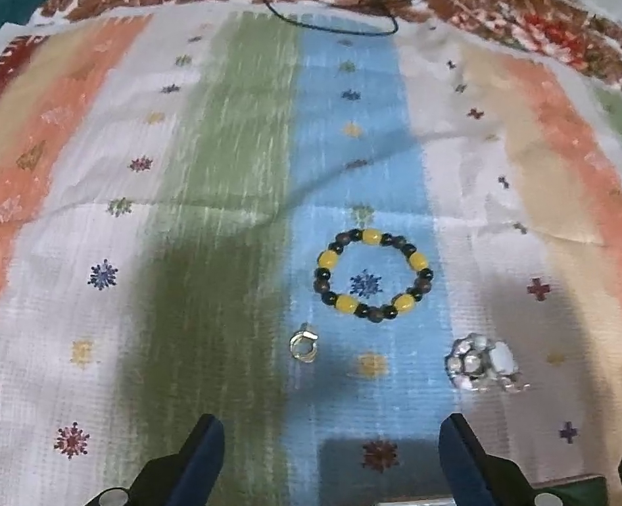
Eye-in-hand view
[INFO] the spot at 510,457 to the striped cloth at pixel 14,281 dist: 15 inches.
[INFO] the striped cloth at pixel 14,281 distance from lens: 10 inches.
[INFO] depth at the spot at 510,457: 8 inches.
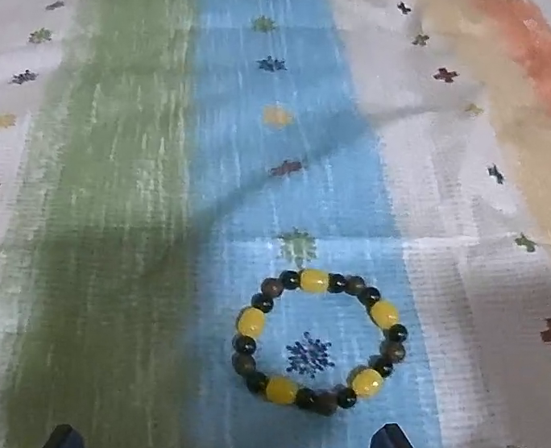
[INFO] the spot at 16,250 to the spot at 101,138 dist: 4 inches.
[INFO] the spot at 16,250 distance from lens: 9 inches.
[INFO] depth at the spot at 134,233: 10 inches.
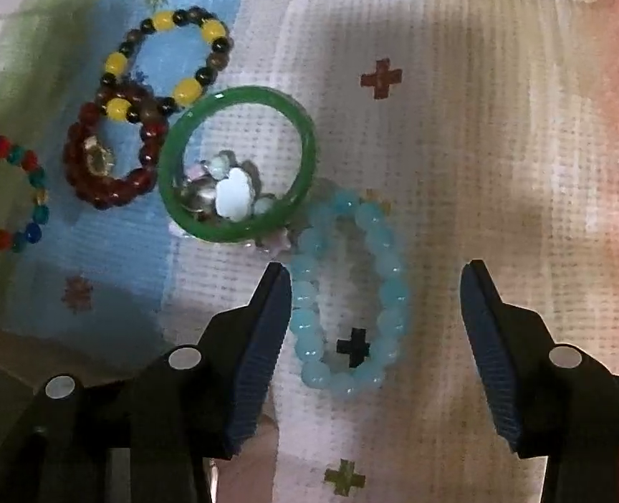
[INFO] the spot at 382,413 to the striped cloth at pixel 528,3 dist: 8 inches.
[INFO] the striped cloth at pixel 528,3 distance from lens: 7 inches.
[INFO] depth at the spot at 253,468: 6 inches.
